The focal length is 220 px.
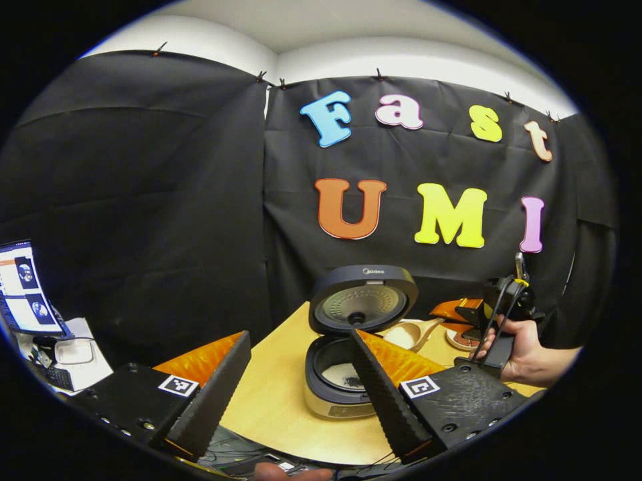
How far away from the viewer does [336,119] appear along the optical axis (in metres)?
0.896

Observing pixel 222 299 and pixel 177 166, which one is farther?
pixel 222 299

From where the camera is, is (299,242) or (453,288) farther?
(299,242)

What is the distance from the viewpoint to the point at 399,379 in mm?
76

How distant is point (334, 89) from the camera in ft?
2.818

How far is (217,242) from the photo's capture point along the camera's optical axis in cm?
81.4

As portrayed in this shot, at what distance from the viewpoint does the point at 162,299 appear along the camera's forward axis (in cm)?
61.0

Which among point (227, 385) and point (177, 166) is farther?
point (177, 166)

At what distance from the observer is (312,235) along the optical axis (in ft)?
3.295

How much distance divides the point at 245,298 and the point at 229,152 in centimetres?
78.1

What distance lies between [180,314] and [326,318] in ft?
2.073

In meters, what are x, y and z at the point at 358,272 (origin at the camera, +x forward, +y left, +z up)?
(0.346, -0.063, -0.061)

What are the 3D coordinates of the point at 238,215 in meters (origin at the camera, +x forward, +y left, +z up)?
(0.891, 0.366, 0.128)

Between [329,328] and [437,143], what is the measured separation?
0.933m

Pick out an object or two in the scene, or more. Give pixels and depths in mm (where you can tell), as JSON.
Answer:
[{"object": "rice cooker", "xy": [343, 381], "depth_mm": 414}, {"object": "wooden spoon", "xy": [406, 333]}, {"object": "screen", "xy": [19, 287]}]

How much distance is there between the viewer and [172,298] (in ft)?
2.136

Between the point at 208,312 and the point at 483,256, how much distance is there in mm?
1229

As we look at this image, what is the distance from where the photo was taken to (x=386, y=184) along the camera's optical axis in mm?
877
